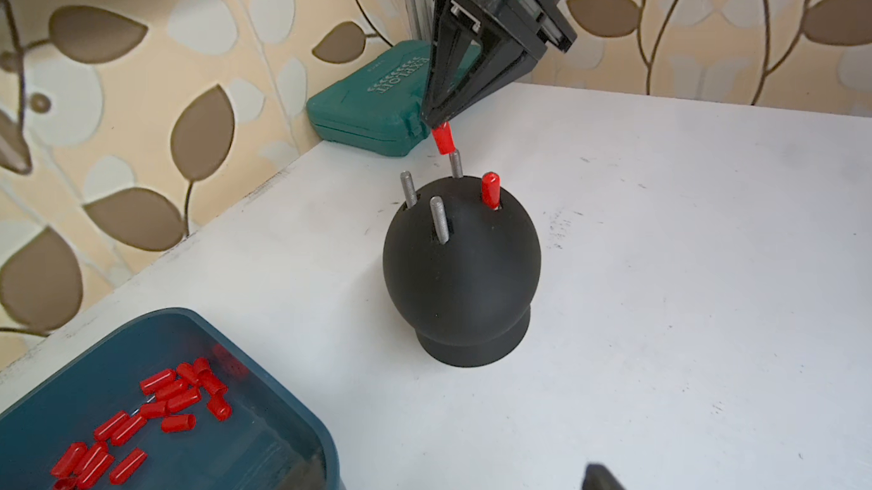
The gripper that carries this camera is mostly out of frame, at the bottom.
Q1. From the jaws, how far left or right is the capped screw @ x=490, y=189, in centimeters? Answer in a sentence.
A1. The left/right gap between the gripper fingers and the capped screw @ x=490, y=189 measures 2.6 centimeters to the right.

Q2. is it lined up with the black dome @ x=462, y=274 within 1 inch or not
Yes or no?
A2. no

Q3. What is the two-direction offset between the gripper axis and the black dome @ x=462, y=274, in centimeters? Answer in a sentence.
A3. The sideways and vertical offset from the gripper's axis to the black dome @ x=462, y=274 is 0.7 centimeters to the right and 4.6 centimeters down.

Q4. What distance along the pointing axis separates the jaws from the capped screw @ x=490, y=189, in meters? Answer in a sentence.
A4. Counting only the direction the gripper points, the capped screw @ x=490, y=189 is ahead of the jaw tips by 0.198 meters.

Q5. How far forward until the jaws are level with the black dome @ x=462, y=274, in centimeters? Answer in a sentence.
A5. The along-axis distance from the fingertips to the black dome @ x=462, y=274 works out to 16.6 centimeters.

